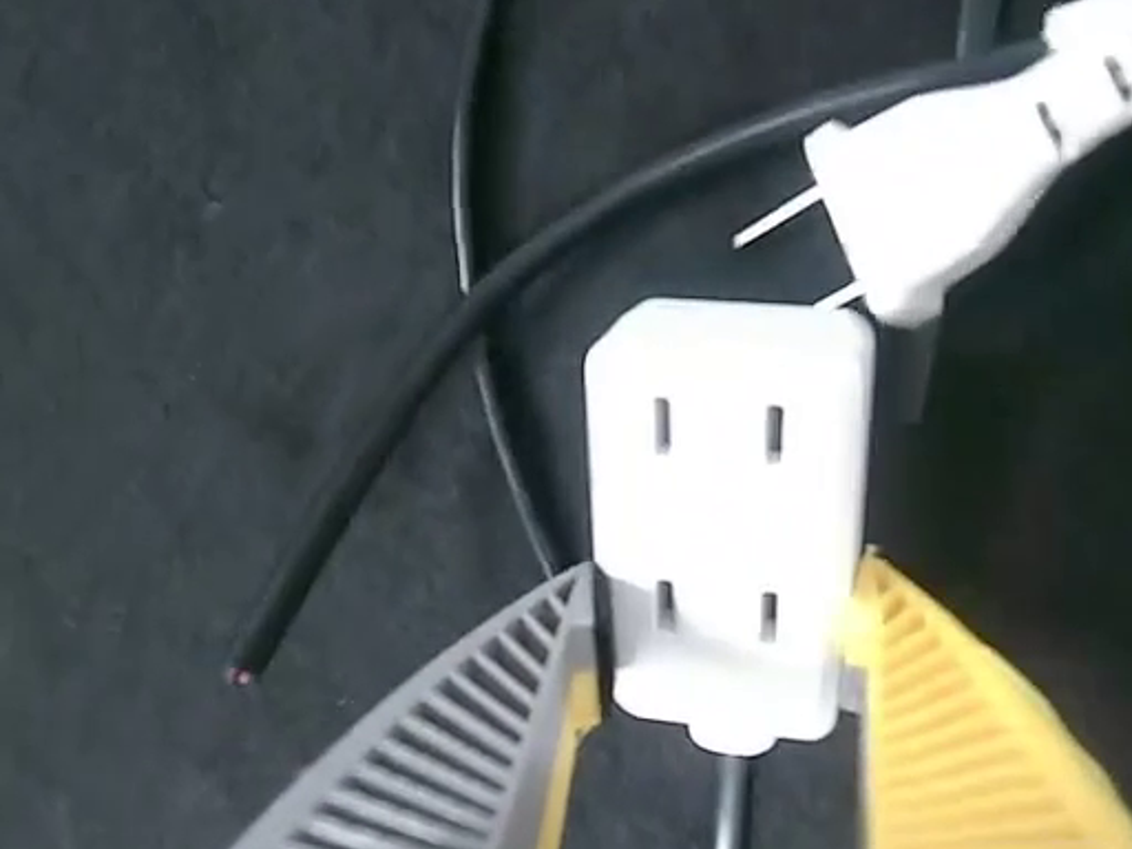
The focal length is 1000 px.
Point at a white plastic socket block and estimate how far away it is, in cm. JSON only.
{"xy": [724, 405], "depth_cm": 10.3}
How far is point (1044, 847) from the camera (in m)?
0.079
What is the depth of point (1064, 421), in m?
0.123
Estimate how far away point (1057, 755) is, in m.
0.087
